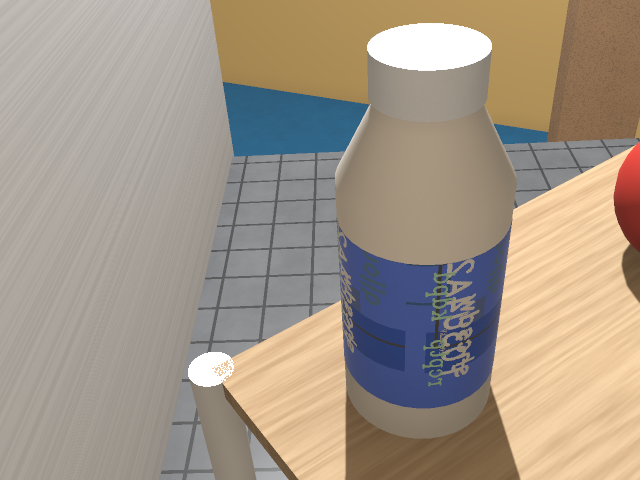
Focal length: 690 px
Q1. At what distance from the camera does the bottle at 423,233 appear?
A) 17.1cm
B) 34.1cm
C) 68.0cm
A1. A

Q2. At what distance from the camera does the point at 356,97 appear?
A) 1140.7cm
B) 562.0cm
C) 276.9cm
D) 2315.1cm
A2. C

Q3. At what distance from the camera does the point at 603,473 appear?
A) 39.9cm
B) 10.7cm
C) 20.7cm
D) 77.2cm
A3. C

Q4. At what distance from the camera does the point at 278,33 appear?
A) 124.7cm
B) 275.8cm
C) 185.4cm
A4. B

Q5. At what distance from the camera does the point at 546,366 appear?
A) 11.2cm
B) 24.1cm
A5. B

Q6. At what distance from the camera does the point at 409,158 appear?
A) 33.1cm
B) 16.8cm
C) 65.4cm
A6. B

Q7. Tell me the distance between the point at 603,473 and the bottle at 423,233.
A) 6.4cm
B) 9.9cm
A7. B

Q8. In terms of depth, which comes first from the camera: the point at 601,432 or the point at 284,165?
A) the point at 284,165
B) the point at 601,432
A8. B

